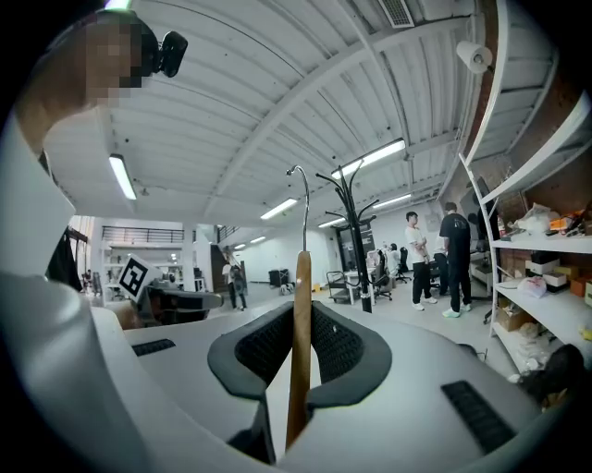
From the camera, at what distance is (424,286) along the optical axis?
196.7 cm

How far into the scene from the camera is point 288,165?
2.351m

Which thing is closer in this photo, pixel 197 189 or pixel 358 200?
pixel 197 189

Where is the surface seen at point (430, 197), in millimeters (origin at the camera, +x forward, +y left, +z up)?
(3836, -4540, 1354)

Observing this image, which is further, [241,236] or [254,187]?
[241,236]

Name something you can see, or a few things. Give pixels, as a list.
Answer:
- hanger [302, 313]

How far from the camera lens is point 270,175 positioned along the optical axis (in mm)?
2534

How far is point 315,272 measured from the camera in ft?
16.293

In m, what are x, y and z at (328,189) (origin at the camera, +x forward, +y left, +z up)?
(3.116, -0.603, 1.054)

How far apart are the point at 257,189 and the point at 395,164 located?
10.289 feet

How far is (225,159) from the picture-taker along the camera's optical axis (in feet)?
6.131

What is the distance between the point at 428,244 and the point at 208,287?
840.3cm

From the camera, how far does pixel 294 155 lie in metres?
2.104

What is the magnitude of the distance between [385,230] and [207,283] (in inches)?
289.38

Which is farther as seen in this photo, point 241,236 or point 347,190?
point 241,236

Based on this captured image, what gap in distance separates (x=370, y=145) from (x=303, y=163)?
1.195m

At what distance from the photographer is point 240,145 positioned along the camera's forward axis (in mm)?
1682

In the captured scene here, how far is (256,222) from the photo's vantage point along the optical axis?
4632 mm
